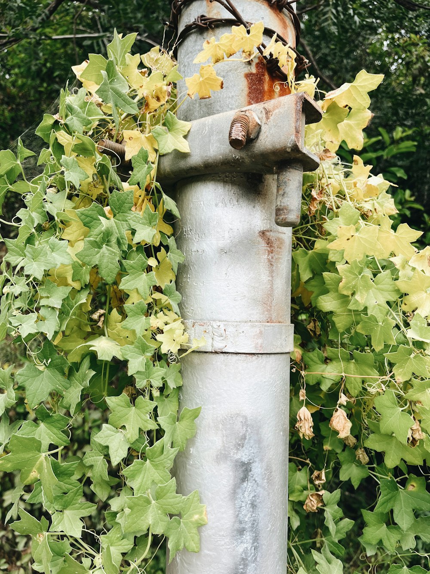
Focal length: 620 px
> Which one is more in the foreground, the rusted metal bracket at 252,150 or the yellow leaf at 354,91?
rusted metal bracket
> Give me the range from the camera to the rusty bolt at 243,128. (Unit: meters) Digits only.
0.582
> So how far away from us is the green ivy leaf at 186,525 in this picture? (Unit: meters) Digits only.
0.610
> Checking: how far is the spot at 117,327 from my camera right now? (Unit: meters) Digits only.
0.665
